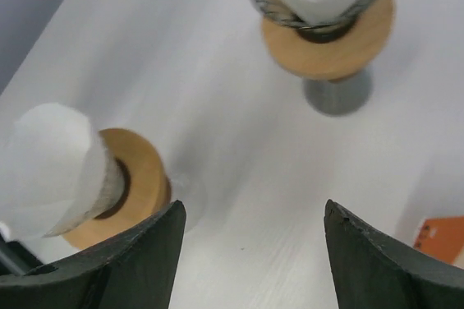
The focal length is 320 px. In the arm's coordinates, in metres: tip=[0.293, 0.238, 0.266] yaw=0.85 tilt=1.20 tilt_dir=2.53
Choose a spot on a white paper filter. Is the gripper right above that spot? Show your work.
White paper filter: pixel (53, 157)
Spot straight below the gripper: (311, 244)
Gap right in the picture ≈ -0.155 m
Gap up in the picture ≈ 0.046 m
Picture right, in the arm's axes = (cos(yaw), sin(yaw)) = (cos(0.85), sin(0.85)) = (0.660, 0.751)
Picture up, in the arm's axes = (-sin(yaw), cos(yaw)) = (-0.751, 0.660)
Move = gap right × picture right + gap up × picture up = -0.155 × (0.660, 0.751) + 0.046 × (-0.751, 0.660) = (-0.137, -0.086) m
Goal = tip + move = (0.293, 0.238) + (-0.137, -0.086) = (0.156, 0.152) m
Length of the move = √((-0.137)² + (-0.086)²) = 0.162 m
Lined up (within 0.02 m)? 0.162 ≥ 0.02, so no
